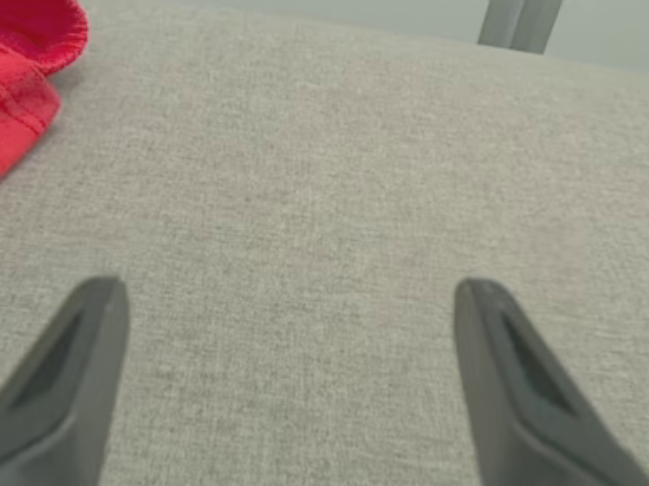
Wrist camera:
**What's the camera's distance to the spot at pixel <146, 416>?**
About 8.0 inches.

**Range to the spot at pixel <83, 121>?**
About 11.8 inches.

**which of the spot at pixel <275, 483> and the spot at pixel <641, 277> does the camera see from farther away**
The spot at pixel <641, 277>.

